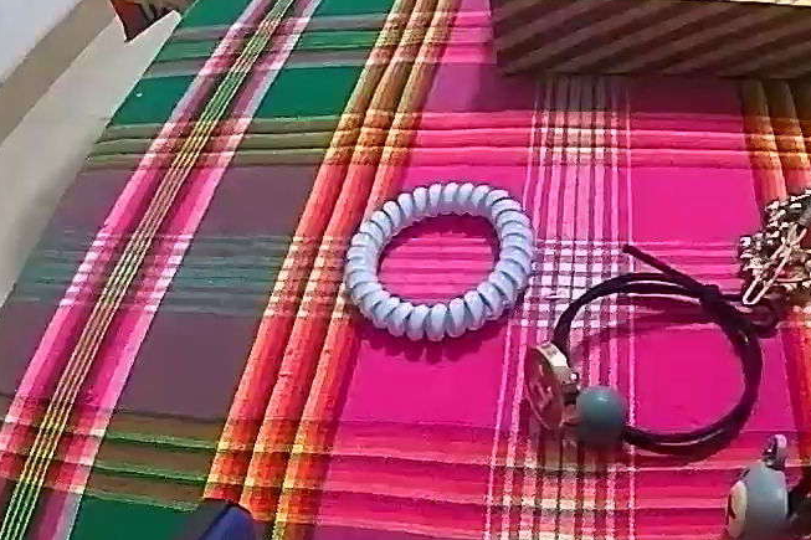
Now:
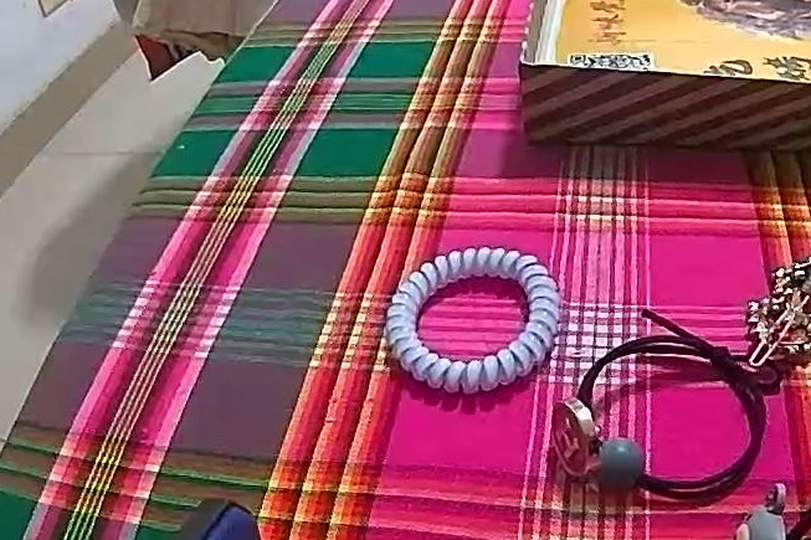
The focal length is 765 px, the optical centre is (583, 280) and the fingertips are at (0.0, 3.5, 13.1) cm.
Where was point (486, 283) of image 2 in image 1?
[454, 222]
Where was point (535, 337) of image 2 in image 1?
[507, 277]
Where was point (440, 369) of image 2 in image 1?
[402, 314]
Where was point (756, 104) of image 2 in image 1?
[745, 30]
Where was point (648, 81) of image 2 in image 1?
[629, 5]
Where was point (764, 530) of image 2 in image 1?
[763, 489]
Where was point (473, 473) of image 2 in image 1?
[440, 429]
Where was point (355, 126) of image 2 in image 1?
[319, 64]
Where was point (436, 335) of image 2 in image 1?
[399, 278]
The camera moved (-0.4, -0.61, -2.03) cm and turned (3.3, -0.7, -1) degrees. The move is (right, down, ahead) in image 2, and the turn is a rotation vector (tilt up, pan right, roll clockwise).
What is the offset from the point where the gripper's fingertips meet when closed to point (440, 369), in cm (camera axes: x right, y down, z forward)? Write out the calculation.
In image 1: (402, 314)
Lens distortion: small
With the camera's turn undone = (402, 314) rotated by (-3.3, 0.7, 1) degrees = (410, 355)
Disparity in x = 410 − 440 = -30 px
Pixels from centre = 410 − 583 = -173 px
Depth = (focal length × move right − pixels from centre × move ahead) / disparity = (765 × (-0.4) − (-173) × (-2.03)) / (-30) = (-306 − 351.19) / (-30) = -657.19 / (-30) = 21.9 cm
Right of the camera = (x − centre x) × depth / focal length = (440 − 583) × 21.9 / 765 = -4.1 cm
Down from the camera = (y − centre y) × depth / focal length = (369 − 280) × 21.9 / 765 = 2.5 cm
From the fingertips = (right, down, depth) − fingertips = (-4.1, 2.5, 21.9) − (0.0, 3.5, 13.1) = (-4.1, -1.0, 8.8) cm
Between the fingers? no
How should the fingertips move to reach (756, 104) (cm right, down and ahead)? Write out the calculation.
In image 1: (745, 30)
Lens distortion: too large to triangulate
Depth by eye ≈ 27.8 cm
Right of the camera ≈ 6.6 cm
Down from the camera ≈ -6.6 cm
From the fingertips = (right, down, depth) − fingertips = (6.6, -6.6, 27.8) − (0.0, 3.5, 13.1) = (6.6, -10.1, 14.7) cm
Between the fingers? no
